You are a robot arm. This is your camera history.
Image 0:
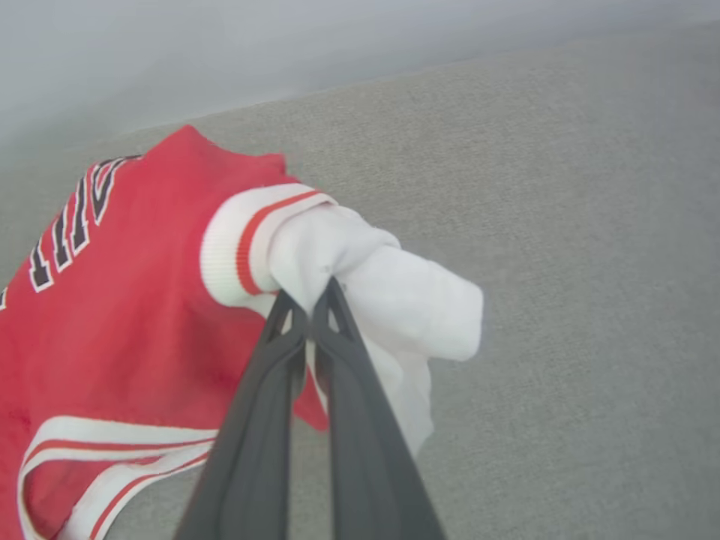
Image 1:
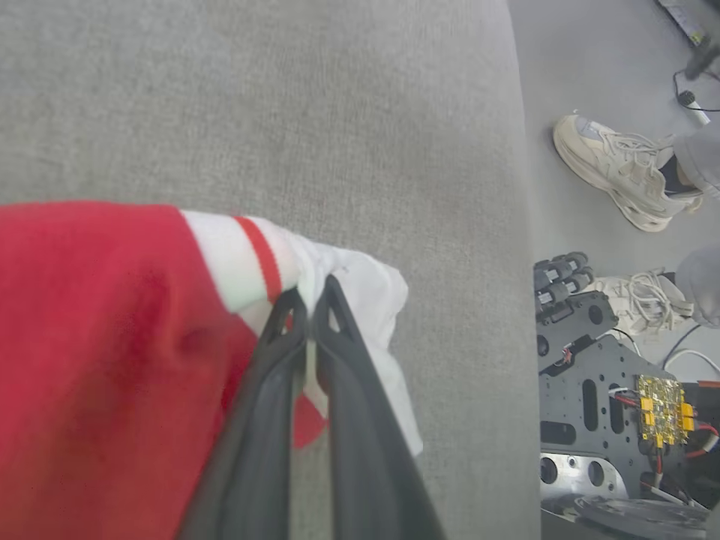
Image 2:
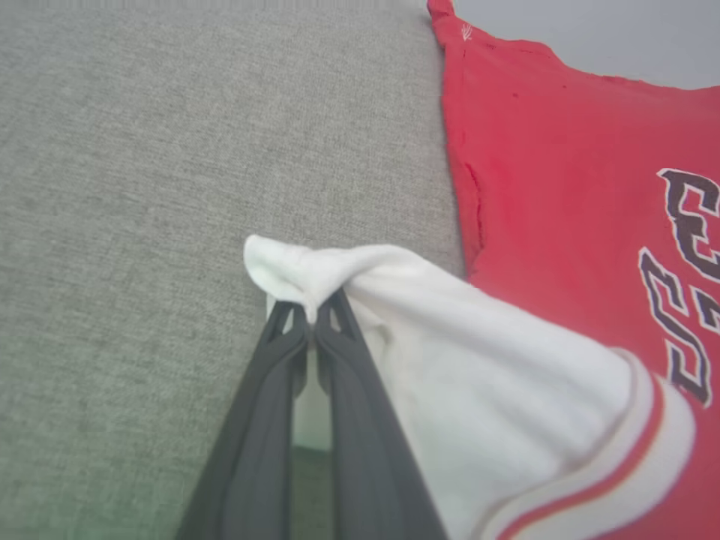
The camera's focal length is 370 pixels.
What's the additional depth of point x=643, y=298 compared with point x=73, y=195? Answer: Roughly 0.068 m.
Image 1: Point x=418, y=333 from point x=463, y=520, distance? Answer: Roughly 0.086 m.
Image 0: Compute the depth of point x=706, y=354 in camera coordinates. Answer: Roughly 0.262 m.
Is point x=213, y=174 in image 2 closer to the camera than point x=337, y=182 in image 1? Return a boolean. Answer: True
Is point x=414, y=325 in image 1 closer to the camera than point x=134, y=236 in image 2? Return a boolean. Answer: False
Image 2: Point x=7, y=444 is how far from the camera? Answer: Roughly 0.079 m.
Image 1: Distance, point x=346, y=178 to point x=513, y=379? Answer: Roughly 0.139 m.
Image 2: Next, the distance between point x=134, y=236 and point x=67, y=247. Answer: Roughly 0.019 m.
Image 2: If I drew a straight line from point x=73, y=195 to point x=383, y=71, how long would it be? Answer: Roughly 0.172 m.
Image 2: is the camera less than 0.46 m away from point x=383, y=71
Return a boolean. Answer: True
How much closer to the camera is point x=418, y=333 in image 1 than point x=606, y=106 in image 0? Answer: 0.151 m.
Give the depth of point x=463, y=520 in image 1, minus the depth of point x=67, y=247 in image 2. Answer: 0.067 m.
